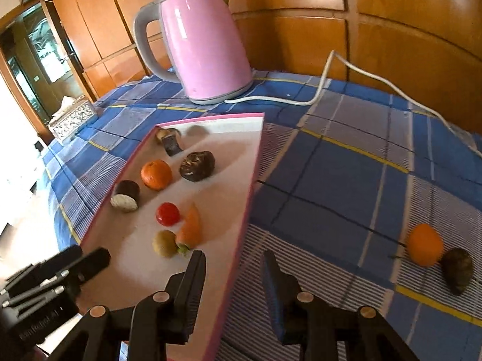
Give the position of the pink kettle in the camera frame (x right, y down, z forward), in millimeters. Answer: (-47, -261, 300)
